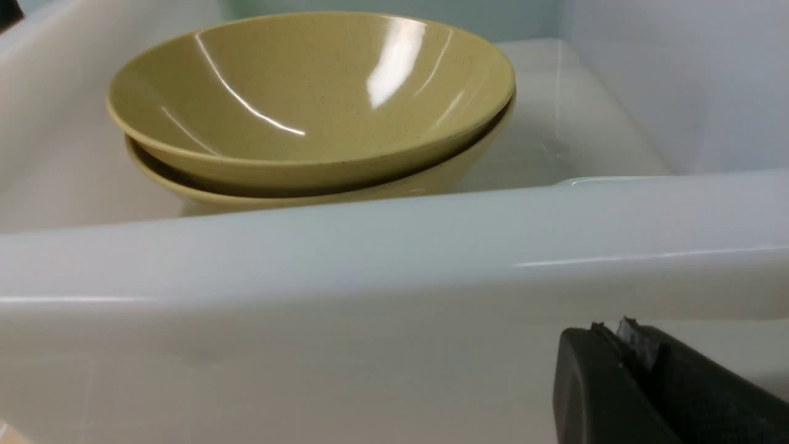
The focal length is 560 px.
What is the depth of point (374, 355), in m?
0.137
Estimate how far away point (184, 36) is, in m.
0.363
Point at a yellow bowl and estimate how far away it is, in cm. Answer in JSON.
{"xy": [308, 103], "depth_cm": 40.4}
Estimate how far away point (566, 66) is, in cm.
53.1
